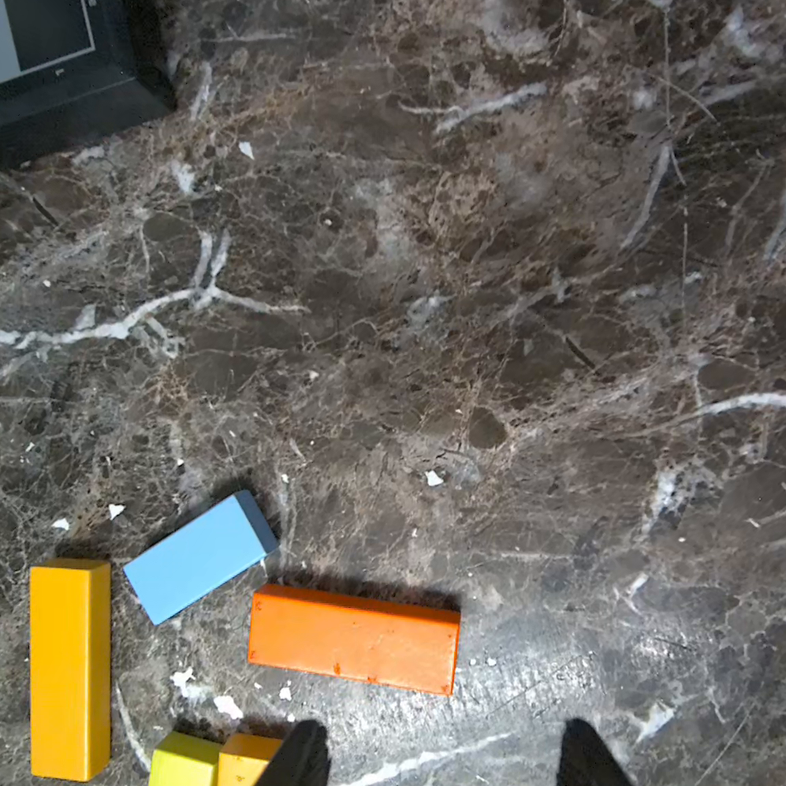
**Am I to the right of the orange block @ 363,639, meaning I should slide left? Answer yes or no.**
Yes.

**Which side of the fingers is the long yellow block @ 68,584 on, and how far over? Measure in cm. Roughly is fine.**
Left by 16 cm.

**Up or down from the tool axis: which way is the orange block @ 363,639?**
Down.

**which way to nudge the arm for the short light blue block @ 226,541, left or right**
Left.

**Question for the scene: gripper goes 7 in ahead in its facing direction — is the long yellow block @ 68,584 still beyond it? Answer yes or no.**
No.

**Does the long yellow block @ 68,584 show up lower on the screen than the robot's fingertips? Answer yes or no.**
No.

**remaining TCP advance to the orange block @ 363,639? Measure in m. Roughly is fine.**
0.10 m.

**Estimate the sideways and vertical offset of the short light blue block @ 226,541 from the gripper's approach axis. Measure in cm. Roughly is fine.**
Left by 9 cm, down by 5 cm.

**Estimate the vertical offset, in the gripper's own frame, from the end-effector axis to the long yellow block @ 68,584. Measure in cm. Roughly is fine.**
Down by 7 cm.

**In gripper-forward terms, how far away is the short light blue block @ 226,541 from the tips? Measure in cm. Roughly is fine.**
12 cm.

